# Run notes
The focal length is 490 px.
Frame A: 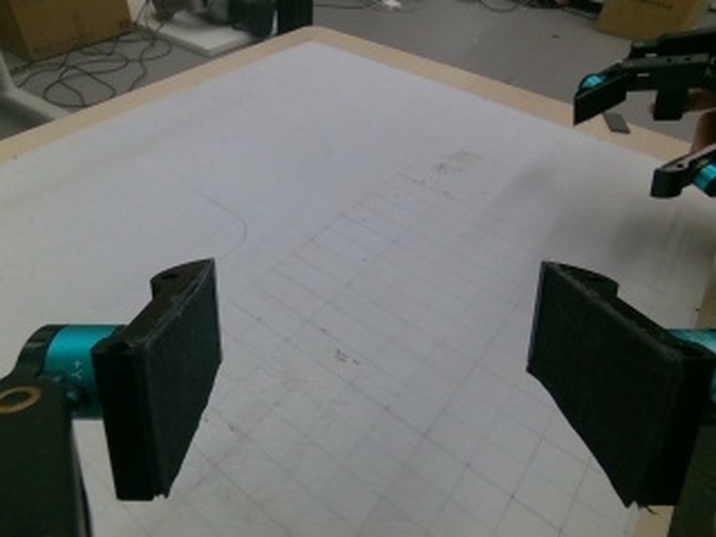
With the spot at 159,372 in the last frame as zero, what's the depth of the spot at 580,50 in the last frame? Approximately 95.7 inches
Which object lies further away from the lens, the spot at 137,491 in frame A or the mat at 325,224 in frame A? The mat at 325,224 in frame A
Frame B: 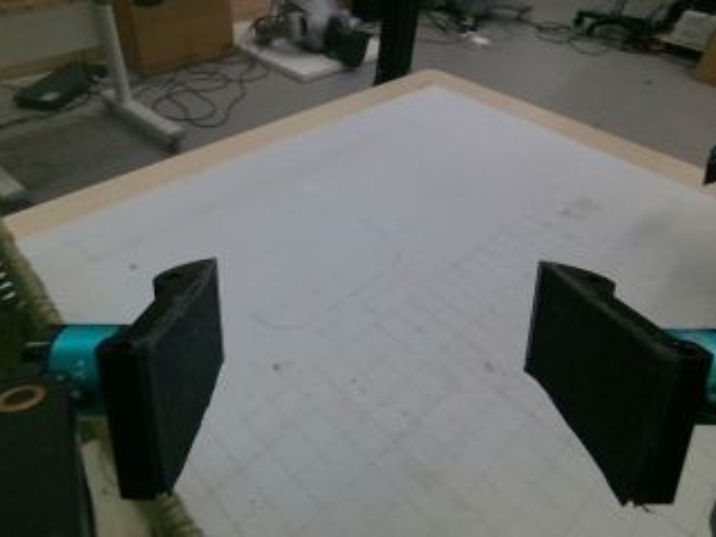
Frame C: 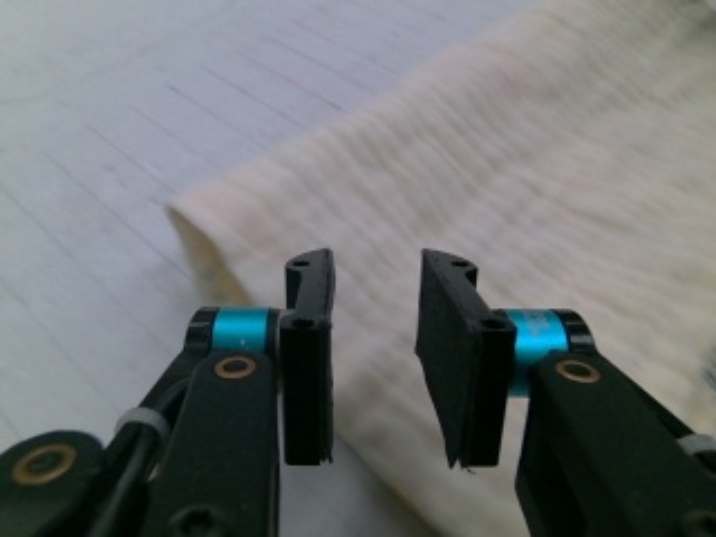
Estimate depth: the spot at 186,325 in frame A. Approximately 3.3 inches
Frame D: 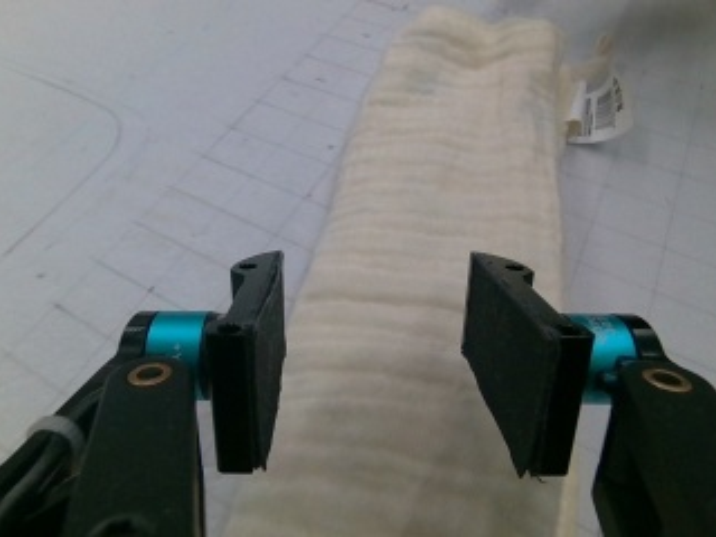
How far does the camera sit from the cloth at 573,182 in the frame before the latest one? Approximately 7.5 inches
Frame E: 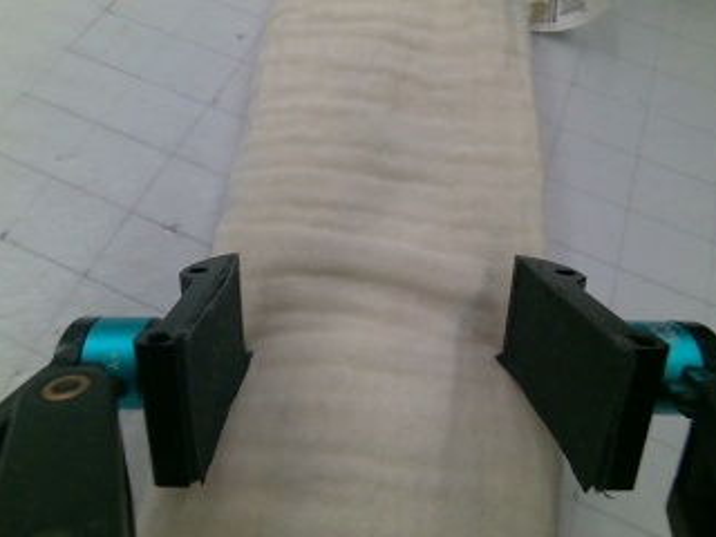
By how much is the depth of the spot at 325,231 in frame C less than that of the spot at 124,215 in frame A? 7.7 inches
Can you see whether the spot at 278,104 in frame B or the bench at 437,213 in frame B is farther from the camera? The spot at 278,104 in frame B
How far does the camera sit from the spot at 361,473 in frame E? Approximately 4.0 inches
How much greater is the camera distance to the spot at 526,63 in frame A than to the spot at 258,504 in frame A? Approximately 82.2 inches
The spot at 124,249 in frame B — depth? Approximately 15.6 inches
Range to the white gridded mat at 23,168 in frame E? Approximately 4.7 inches
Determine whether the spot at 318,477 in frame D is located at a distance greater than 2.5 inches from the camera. Yep
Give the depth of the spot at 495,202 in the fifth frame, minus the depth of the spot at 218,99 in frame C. -2.8 inches
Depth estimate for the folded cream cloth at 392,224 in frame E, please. Approximately 4.9 inches
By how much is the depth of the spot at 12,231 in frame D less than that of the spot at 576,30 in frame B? 119.5 inches
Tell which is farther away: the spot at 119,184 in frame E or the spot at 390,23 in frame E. The spot at 390,23 in frame E
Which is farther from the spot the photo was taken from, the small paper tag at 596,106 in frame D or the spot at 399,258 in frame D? The small paper tag at 596,106 in frame D
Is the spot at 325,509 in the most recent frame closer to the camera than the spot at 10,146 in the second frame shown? Yep
